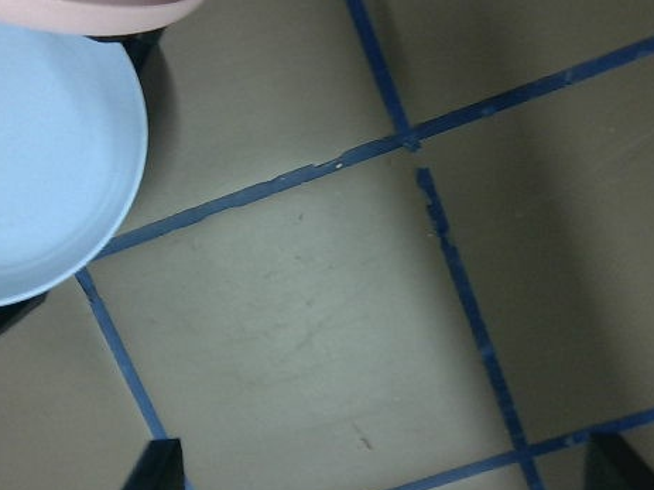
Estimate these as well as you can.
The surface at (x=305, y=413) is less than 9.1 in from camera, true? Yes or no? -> no
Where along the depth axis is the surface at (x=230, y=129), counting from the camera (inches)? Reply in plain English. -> Its depth is about 16.5 in.
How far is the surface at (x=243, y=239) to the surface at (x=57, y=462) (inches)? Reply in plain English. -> My estimate is 8.8 in.
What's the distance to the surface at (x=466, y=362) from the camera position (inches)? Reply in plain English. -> Its depth is about 17.9 in.
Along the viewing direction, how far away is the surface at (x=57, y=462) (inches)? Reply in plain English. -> 19.2 in.
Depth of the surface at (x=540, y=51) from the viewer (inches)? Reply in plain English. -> About 15.7 in from the camera.
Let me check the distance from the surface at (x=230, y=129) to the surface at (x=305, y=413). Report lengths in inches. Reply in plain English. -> I get 8.1 in.
